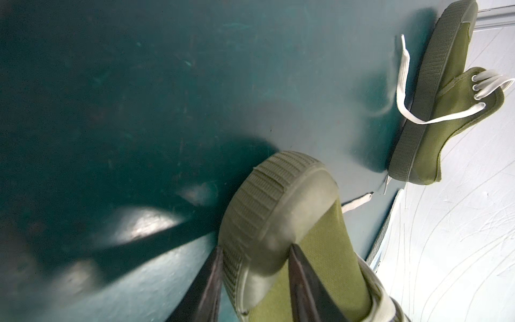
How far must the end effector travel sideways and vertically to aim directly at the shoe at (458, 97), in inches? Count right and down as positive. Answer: [10.6, -1.8]
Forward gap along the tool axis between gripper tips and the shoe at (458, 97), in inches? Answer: 7.1
